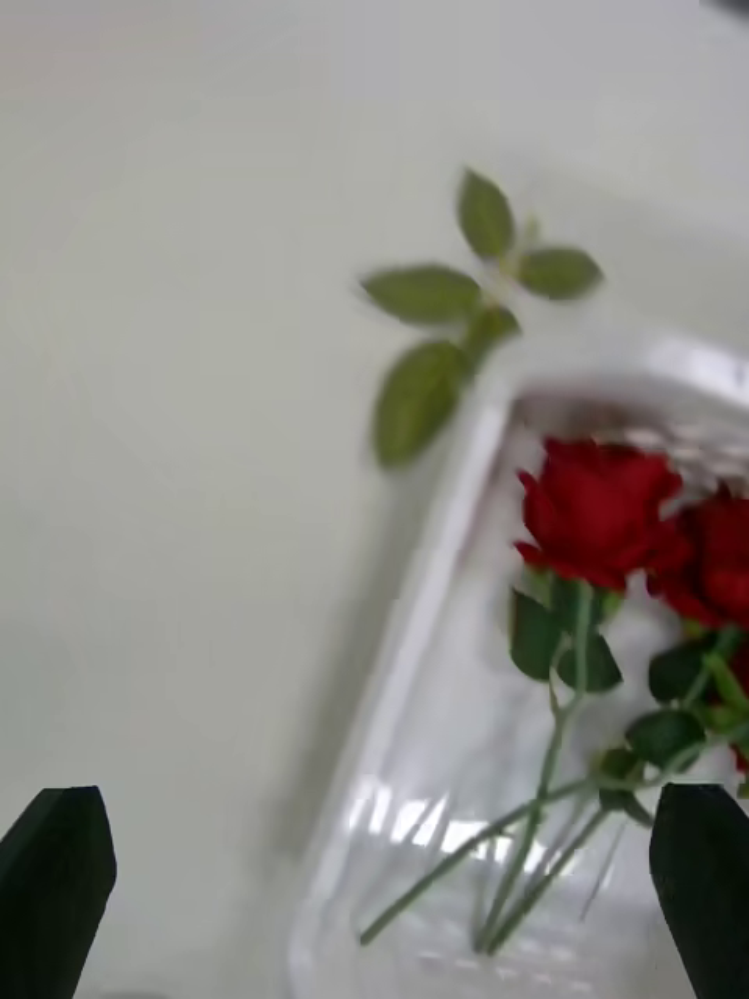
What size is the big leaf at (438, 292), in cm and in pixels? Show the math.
Actual size: about 5.2 cm
Endpoints: (375, 301), (477, 287)
Size in the image = sqrt((477 - 375)^2 + (301 - 287)^2) = 103 px
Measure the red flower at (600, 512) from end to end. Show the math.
Actual size: about 5.7 cm
Endpoints: (527, 493), (658, 528)
Size in the image = sqrt((658 - 527)^2 + (528 - 493)^2) = 136 px
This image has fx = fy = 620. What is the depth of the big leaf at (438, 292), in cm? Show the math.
Distance = focal length * actual size / size in the image = 620 * 5.2 / 103 = 31.3 cm
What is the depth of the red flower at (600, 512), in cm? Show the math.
Distance = focal length * actual size / size in the image = 620 * 5.7 / 136 = 26.0 cm
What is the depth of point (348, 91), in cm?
29.6
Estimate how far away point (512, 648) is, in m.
0.327
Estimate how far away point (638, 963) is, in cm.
37.1
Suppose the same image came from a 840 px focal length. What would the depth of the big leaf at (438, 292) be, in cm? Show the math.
Distance = focal length * actual size / size in the image = 840 * 5.2 / 103 = 42.4 cm
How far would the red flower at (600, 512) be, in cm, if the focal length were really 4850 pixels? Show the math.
Distance = focal length * actual size / size in the image = 4850 * 5.7 / 136 = 203.3 cm
